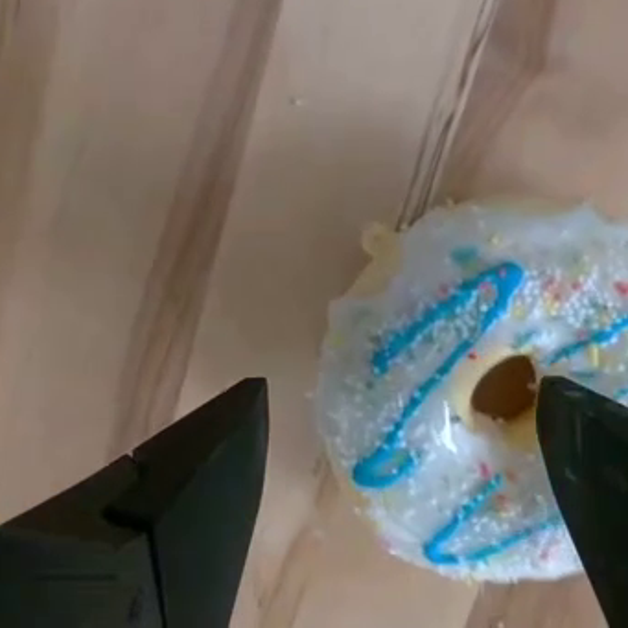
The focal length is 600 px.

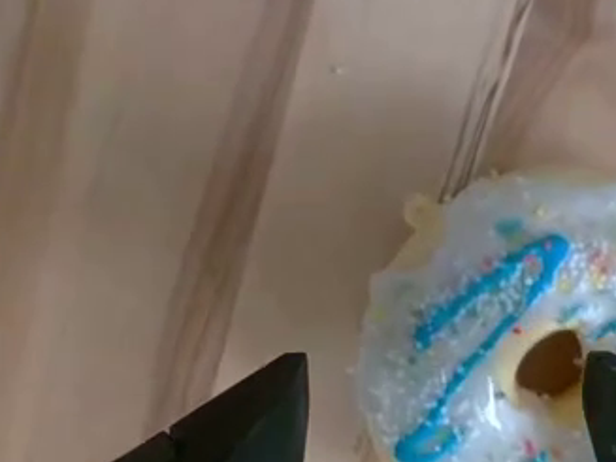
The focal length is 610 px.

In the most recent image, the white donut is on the right.
